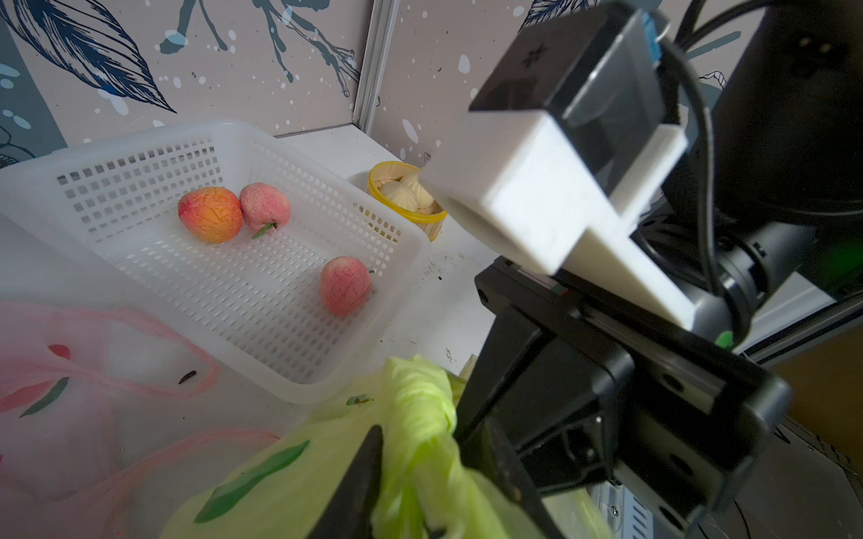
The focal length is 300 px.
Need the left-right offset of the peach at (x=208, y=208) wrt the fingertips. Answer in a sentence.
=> It comes to 267 mm to the left.
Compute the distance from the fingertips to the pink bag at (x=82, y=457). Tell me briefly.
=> roughly 322 mm
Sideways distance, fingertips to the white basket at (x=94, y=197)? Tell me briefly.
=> 354 mm to the left, more or less.
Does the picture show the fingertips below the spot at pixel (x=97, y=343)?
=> Yes.
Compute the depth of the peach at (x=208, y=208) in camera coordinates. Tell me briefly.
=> Close to 366 mm.
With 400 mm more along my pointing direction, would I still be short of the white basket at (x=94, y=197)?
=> no
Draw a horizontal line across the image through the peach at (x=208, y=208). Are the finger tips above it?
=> No.
